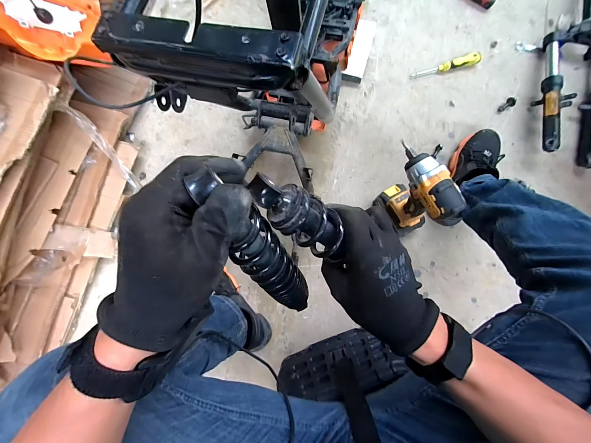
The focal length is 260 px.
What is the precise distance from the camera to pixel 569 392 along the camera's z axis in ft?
0.902

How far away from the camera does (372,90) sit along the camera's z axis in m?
0.764

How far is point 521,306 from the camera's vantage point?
0.349 metres

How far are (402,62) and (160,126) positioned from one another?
751mm

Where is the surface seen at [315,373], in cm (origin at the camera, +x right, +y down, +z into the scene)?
(4.2, 32.0, 54.3)

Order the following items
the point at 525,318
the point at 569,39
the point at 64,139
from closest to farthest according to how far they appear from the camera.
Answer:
the point at 525,318, the point at 64,139, the point at 569,39

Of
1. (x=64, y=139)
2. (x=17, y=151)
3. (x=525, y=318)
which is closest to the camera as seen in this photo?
(x=525, y=318)

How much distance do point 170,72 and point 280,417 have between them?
44.7cm

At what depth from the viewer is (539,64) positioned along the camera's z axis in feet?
2.474

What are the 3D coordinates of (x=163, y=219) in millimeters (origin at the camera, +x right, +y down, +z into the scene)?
(-81, -1, 158)

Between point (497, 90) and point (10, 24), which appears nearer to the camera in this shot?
point (10, 24)

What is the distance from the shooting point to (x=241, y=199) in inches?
5.66

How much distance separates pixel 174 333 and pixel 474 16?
44.36 inches

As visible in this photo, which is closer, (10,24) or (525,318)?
(525,318)

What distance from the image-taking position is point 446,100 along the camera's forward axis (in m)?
0.756

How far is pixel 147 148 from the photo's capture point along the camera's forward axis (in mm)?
742

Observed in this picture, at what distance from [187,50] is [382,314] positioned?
0.302 meters

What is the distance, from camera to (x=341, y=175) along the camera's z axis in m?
0.738

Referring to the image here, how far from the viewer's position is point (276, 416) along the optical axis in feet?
1.157

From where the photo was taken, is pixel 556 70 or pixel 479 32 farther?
pixel 479 32

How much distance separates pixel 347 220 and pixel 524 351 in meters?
0.284

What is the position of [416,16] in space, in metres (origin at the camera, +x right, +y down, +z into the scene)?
(0.380, -0.645, 0.808)

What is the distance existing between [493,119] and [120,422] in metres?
0.994
